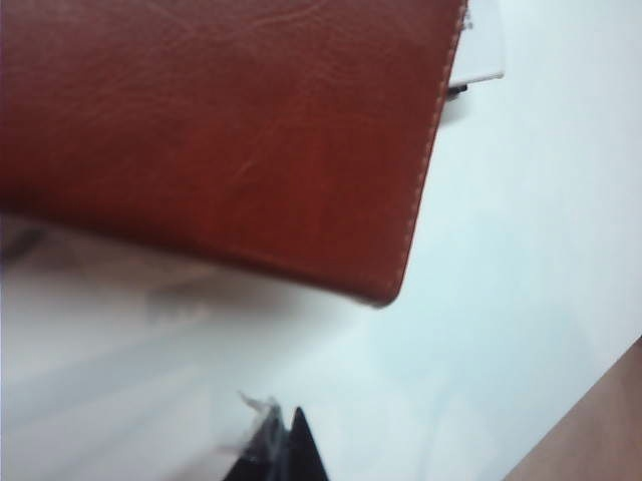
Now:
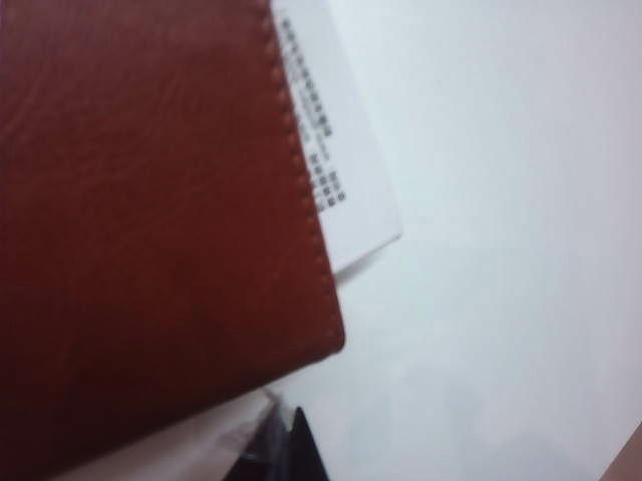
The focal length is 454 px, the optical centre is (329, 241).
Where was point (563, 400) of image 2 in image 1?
[586, 289]
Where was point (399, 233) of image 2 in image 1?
[501, 74]
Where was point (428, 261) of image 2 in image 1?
[501, 132]
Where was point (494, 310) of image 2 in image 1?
[543, 191]
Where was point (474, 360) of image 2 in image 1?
[525, 227]
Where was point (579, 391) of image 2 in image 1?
[599, 286]
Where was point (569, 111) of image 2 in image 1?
[610, 50]
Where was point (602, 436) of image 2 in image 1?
[613, 334]
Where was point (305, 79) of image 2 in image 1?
out of view
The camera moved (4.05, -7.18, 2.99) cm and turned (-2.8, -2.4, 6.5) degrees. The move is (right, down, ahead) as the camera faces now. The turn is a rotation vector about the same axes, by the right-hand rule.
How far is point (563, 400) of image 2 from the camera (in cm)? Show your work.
Match in image 1: (586, 289)
Lens distortion: small
With the camera's turn undone = (586, 289) rotated by (2.8, 2.4, -6.5) degrees = (614, 237)
Shift in y = 237 − 400 = -163 px
Pixels from centre = 237 − 241 = -4 px
Depth = (focal length × move down − pixels from centre × move ahead) / shift = (454 × (-7.18) − (-4) × 2.99) / (-163) = (-3259.72 − (-11.96)) / (-163) = -3247.76 / (-163) = 19.9 cm
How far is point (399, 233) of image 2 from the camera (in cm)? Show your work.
Match in image 1: (501, 74)
Lens distortion: small
With the camera's turn undone = (501, 74) rotated by (2.8, 2.4, -6.5) degrees = (505, 25)
Shift in y = 25 − 233 = -208 px
Pixels from centre = 25 − 241 = -216 px
Depth = (focal length × move down − pixels from centre × move ahead) / shift = (454 × (-7.18) − (-216) × 2.99) / (-208) = (-3259.72 − (-645.84)) / (-208) = -2613.88 / (-208) = 12.6 cm
